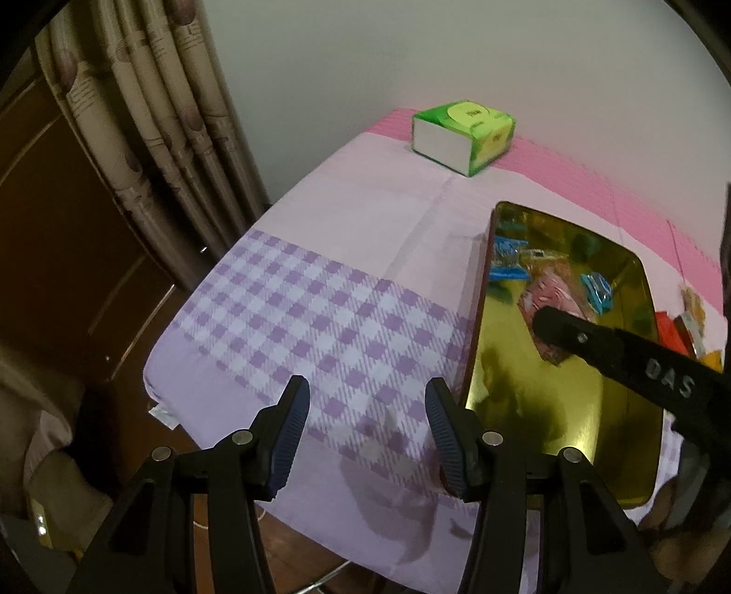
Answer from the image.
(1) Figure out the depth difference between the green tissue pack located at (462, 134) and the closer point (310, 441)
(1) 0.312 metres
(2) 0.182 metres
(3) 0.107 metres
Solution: (3)
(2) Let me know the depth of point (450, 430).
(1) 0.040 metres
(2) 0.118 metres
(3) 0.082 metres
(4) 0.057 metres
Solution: (3)
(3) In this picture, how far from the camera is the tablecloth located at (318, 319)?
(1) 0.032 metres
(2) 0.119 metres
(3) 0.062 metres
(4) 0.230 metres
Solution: (4)
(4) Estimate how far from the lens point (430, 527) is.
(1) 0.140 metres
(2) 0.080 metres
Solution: (1)
